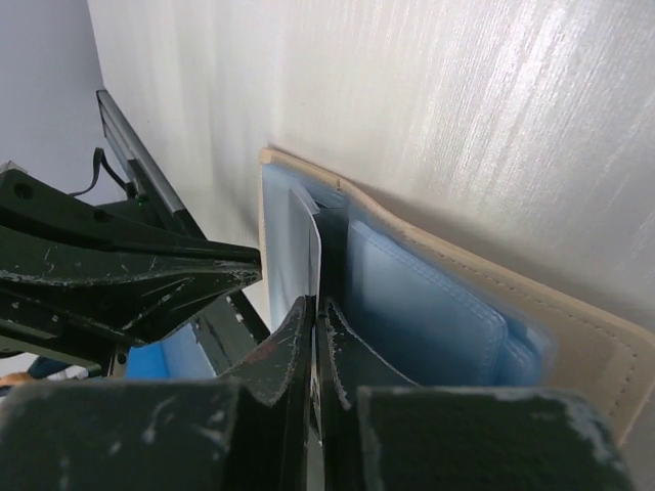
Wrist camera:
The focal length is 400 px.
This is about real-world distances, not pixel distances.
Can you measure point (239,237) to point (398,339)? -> 14.7 centimetres
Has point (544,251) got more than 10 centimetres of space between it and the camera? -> No
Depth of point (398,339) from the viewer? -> 12.2 centimetres
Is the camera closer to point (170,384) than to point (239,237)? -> Yes
